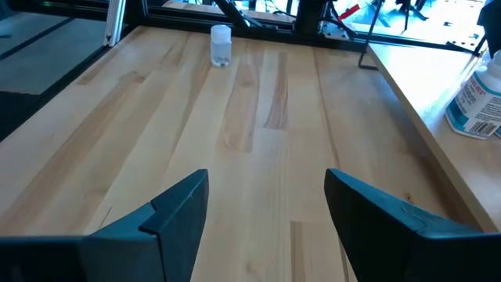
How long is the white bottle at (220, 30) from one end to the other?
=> It comes to about 6.5 cm.
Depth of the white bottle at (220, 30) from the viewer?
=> The depth is 40.5 cm.
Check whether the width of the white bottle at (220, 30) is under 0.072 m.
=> Yep
